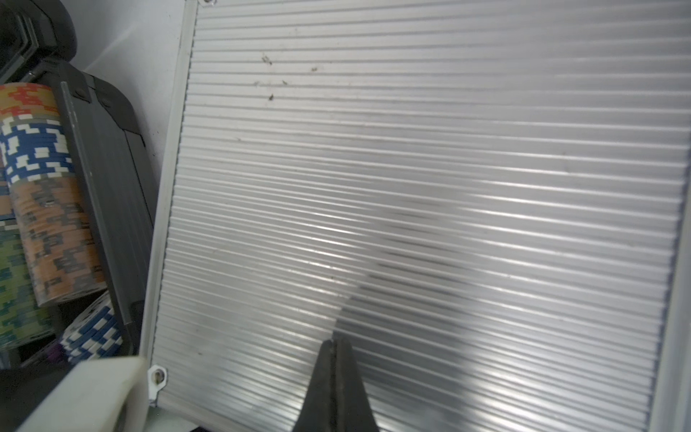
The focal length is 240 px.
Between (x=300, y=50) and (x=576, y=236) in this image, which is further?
(x=300, y=50)

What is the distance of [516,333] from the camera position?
0.258ft

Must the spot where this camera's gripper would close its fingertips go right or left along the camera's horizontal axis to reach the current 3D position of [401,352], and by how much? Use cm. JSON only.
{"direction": "right", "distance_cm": 2.3}

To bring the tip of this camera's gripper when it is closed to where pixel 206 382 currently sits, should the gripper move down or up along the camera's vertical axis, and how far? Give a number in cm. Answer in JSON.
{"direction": "down", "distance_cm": 2.4}

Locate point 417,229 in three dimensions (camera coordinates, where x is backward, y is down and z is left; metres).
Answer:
(-0.088, 0.005, -0.029)

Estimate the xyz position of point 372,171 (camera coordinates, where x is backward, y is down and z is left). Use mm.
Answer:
(-93, -15, -13)

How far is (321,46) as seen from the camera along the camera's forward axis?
97mm

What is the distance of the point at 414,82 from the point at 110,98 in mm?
224

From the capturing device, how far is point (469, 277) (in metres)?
0.083

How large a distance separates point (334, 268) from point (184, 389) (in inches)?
3.78

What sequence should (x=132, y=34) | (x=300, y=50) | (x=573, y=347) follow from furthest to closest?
(x=132, y=34) > (x=300, y=50) > (x=573, y=347)

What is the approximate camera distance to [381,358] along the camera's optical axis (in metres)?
0.092

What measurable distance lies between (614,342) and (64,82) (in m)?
0.299

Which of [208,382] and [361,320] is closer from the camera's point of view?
[361,320]

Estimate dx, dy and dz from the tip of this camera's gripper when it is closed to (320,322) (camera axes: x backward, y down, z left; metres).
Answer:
(-0.004, -0.010, 0.008)

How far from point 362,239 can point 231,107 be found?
7.8cm

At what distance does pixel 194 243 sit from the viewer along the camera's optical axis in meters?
0.115

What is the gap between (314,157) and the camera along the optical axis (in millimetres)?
99

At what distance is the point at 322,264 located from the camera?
0.326 feet

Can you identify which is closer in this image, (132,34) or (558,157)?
(558,157)

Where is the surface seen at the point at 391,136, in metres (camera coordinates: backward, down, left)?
(-0.091, -0.027, -0.020)

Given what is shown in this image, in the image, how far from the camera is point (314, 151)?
99 millimetres

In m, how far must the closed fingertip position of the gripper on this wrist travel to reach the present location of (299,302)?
0.024

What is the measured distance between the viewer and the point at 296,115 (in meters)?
0.100

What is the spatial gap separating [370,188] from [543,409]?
8.7cm

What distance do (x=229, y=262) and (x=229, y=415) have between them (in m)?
0.067

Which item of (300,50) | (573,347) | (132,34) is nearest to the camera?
(573,347)
